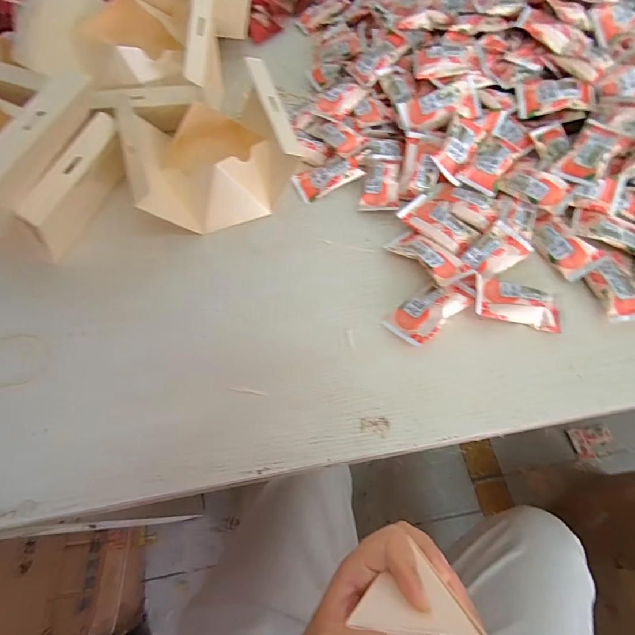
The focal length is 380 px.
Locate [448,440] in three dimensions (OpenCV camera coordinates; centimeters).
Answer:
(9.6, 9.0, 28.0)

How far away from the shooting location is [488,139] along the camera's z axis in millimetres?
381

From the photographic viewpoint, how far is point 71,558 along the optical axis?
0.650 meters

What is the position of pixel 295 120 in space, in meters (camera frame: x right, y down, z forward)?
(-0.025, -0.224, 0.434)

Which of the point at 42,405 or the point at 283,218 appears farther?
the point at 283,218

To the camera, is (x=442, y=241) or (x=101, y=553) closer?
(x=442, y=241)

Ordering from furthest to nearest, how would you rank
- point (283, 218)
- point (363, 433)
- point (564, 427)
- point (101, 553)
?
1. point (564, 427)
2. point (101, 553)
3. point (283, 218)
4. point (363, 433)

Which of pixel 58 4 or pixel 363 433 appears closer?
pixel 363 433

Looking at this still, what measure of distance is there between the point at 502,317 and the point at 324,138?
259mm

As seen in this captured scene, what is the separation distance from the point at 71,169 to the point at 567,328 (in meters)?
0.438

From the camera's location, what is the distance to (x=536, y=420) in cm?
28.5

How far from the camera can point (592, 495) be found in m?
0.728

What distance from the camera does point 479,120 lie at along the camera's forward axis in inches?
15.40

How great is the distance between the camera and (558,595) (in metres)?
0.406

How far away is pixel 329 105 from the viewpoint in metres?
0.418

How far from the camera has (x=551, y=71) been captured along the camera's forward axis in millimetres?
403

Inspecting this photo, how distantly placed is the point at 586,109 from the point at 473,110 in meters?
0.116

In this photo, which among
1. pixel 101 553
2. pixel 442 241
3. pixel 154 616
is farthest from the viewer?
pixel 154 616

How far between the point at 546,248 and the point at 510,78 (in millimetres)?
204

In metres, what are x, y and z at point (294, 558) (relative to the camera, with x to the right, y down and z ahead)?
(-0.025, 0.269, 0.427)

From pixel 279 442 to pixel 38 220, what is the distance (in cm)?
26.1

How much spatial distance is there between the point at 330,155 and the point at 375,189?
0.237ft

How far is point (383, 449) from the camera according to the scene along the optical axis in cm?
27.9
